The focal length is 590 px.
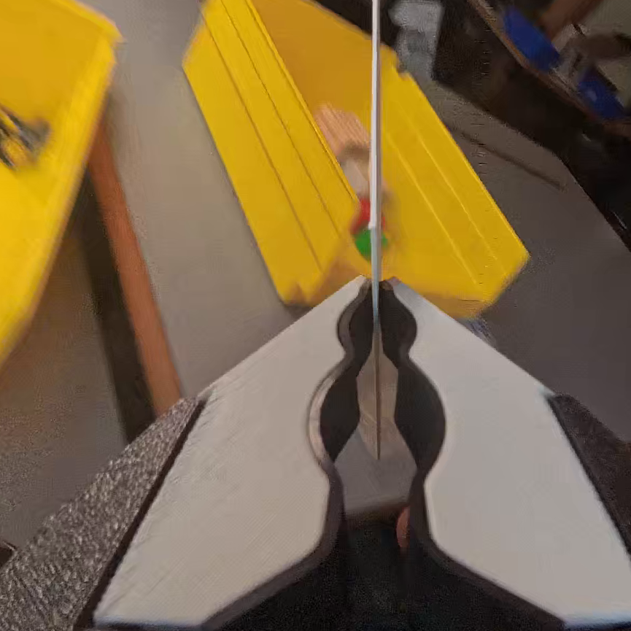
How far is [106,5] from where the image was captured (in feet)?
1.78

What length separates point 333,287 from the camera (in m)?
0.39

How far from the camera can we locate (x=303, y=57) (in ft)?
1.90

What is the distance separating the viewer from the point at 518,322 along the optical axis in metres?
0.65

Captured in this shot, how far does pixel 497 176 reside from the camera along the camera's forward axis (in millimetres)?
984

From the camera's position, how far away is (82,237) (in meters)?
0.44
